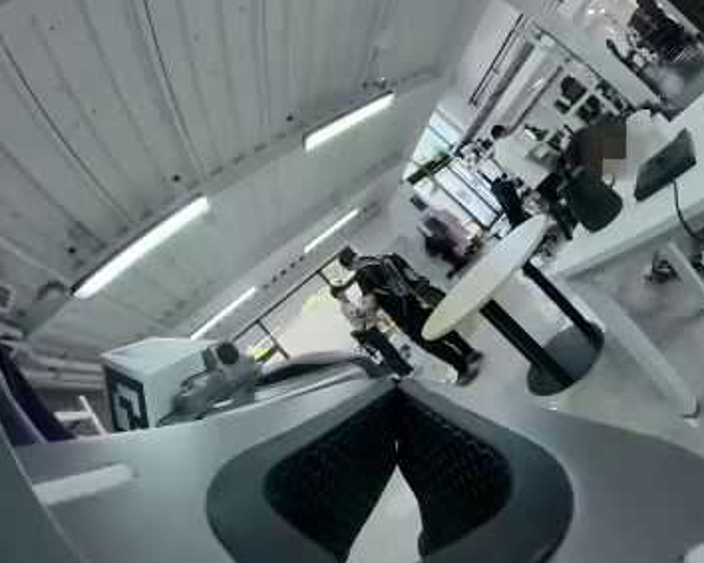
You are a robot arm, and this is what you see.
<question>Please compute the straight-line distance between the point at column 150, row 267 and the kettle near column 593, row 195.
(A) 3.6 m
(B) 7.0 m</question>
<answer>A</answer>
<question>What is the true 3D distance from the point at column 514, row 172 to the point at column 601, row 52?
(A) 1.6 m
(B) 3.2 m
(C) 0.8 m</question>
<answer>A</answer>
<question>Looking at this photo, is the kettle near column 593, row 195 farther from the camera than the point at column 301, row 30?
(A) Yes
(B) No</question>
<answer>B</answer>
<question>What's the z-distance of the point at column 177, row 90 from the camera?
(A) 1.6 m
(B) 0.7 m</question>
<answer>A</answer>
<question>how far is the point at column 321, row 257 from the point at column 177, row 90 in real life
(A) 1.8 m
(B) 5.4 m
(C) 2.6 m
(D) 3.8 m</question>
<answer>D</answer>
